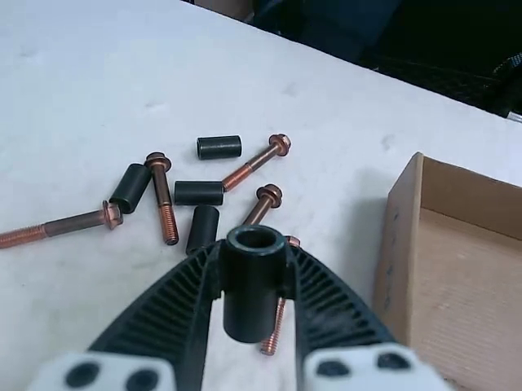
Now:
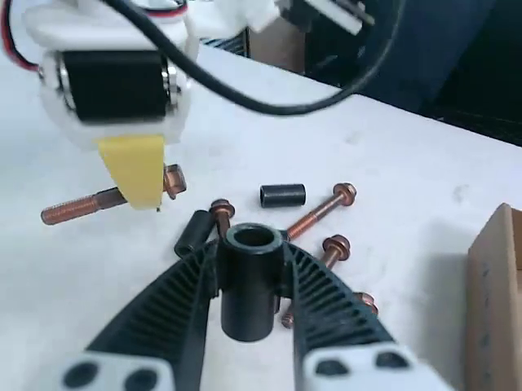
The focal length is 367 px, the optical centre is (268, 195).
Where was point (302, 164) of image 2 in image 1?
[239, 115]
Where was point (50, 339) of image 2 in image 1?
out of view
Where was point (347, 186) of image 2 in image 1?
[282, 137]
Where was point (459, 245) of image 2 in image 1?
[380, 190]
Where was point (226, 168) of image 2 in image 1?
[162, 119]
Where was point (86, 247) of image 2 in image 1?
[17, 203]
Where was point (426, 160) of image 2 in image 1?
[359, 111]
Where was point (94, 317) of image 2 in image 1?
[30, 271]
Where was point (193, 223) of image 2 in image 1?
[128, 177]
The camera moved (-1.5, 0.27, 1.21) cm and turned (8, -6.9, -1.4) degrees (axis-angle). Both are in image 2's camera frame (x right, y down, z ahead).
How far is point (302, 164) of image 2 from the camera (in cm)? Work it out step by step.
In image 1: (239, 115)
Lens distortion: small
Without the rotation = (239, 115) rotated by (-8, 6.9, 1.4) degrees = (285, 167)
Shift in x = 285 - 302 = -17 px
Pixels from centre = 285 - 268 = 17 px
Depth = (focal length * move right - pixels from centre * move ahead) / shift = (367 * (-1.5) - 17 * 1.21) / (-17) = (-550.5 - 20.57) / (-17) = -571.07 / (-17) = 33.6 cm
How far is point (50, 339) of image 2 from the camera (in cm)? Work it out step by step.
In image 1: out of view, so can't triangulate
Estimated depth ~ 20.4 cm
